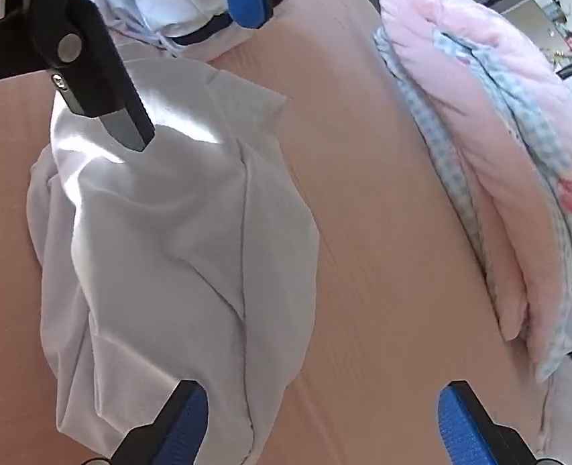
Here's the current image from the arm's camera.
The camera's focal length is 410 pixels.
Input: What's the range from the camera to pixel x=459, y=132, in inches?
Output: ~29.7 in
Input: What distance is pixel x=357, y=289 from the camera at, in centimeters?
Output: ~37.6 cm
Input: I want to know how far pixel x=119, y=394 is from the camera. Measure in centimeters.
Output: ~13.4 cm
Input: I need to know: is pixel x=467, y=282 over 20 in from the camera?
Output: Yes
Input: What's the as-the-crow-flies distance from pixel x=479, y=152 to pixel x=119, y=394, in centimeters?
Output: ~75.7 cm
